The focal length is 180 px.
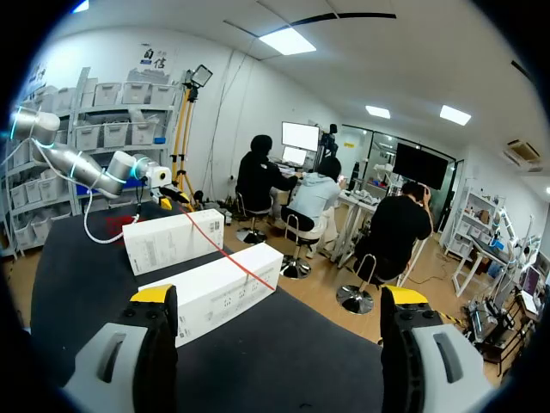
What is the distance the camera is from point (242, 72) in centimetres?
233.6

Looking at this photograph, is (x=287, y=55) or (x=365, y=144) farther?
(x=365, y=144)

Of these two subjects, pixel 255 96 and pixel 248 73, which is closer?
pixel 248 73

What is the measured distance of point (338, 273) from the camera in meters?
1.77

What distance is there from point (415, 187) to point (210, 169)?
8.782 ft

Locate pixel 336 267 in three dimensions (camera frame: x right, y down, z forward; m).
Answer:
(0.632, 0.631, 1.881)

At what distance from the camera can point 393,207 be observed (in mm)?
1058

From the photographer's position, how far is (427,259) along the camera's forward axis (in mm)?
2328

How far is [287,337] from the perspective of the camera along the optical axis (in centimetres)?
28.4

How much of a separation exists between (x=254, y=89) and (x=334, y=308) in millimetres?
3364

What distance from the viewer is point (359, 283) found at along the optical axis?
164.0 cm

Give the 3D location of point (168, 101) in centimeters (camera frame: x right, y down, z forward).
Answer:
(-115.9, -113.4, 136.4)

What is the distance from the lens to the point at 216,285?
0.821 feet

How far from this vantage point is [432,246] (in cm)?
288.8

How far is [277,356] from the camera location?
241 millimetres

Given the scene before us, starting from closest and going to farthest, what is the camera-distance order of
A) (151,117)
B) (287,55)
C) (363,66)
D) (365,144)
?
(151,117) < (363,66) < (287,55) < (365,144)

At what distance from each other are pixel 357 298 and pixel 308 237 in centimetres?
71.5

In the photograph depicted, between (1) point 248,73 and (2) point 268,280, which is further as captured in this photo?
(1) point 248,73

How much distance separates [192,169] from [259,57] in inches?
88.87

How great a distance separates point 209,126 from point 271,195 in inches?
56.53

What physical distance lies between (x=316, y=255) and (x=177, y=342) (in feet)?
6.50

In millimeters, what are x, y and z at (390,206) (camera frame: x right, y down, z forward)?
(766, -30, 1085)

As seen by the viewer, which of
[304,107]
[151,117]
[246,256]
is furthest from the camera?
[304,107]
